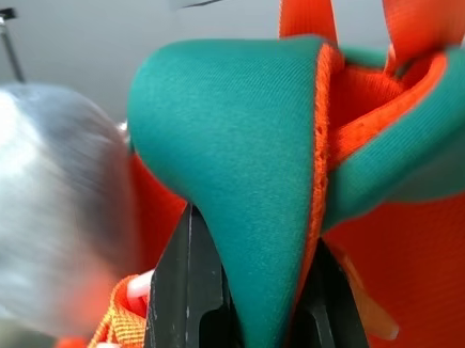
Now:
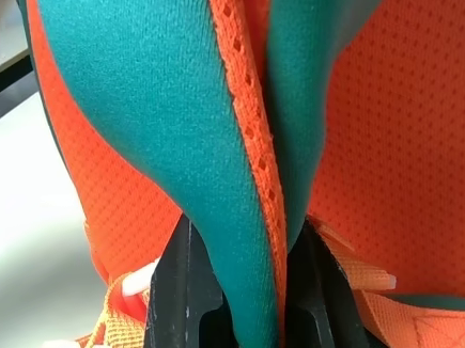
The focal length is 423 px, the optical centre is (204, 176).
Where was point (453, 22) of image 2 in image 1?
out of view
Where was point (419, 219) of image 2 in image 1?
out of view
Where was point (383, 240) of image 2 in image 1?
out of view
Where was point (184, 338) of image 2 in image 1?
on the gripper
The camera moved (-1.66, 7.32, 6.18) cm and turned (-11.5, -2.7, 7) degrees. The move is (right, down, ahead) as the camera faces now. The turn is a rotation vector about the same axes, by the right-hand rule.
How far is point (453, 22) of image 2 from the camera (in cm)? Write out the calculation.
Match in image 1: out of view, so can't triangulate
Depth by eye: about 10.4 cm
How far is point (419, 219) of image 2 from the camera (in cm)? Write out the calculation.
Match in image 1: out of view, so can't triangulate
Depth by eye: about 13.2 cm
